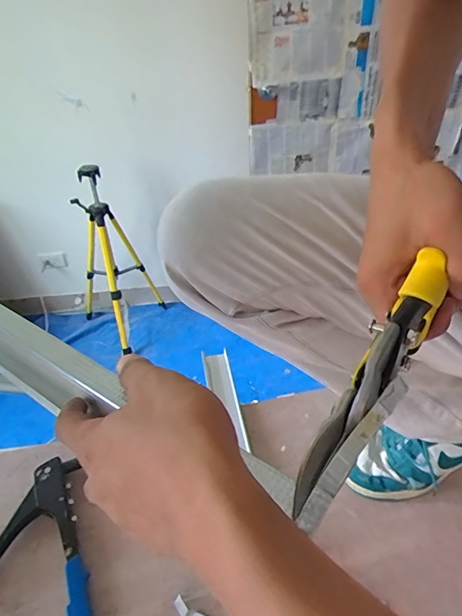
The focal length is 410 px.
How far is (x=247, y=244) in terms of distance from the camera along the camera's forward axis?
1.161 ft

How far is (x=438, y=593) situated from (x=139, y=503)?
498 mm

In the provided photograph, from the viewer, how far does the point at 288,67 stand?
136.4cm

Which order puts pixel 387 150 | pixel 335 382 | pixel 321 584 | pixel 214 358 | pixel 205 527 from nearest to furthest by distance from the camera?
pixel 321 584
pixel 205 527
pixel 387 150
pixel 335 382
pixel 214 358

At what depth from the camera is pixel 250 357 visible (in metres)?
1.83

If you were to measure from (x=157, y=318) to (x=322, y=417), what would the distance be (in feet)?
4.70

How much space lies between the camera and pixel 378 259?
0.27 metres

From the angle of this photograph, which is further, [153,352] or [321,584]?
[153,352]

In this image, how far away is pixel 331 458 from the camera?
7.46 inches

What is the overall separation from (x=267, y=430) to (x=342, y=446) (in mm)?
506

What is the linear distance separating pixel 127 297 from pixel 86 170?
25.67 inches

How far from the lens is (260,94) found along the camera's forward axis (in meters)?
1.41

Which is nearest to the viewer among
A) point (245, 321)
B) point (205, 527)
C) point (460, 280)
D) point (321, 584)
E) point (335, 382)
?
point (321, 584)

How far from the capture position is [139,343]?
1905 millimetres

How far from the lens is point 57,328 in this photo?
6.486ft

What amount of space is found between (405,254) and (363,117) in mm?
1526

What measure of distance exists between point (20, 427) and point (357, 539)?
140.3 centimetres

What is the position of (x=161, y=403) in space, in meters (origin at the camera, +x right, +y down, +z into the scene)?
(-0.031, 0.043, 0.188)

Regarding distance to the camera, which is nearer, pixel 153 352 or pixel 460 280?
pixel 460 280

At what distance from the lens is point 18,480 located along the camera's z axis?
0.63 m

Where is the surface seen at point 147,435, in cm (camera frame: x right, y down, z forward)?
(-3.6, 5.6, 18.1)

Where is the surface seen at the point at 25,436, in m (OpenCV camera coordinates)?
(-0.752, 0.469, 1.519)

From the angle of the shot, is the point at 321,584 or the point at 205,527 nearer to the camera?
the point at 321,584
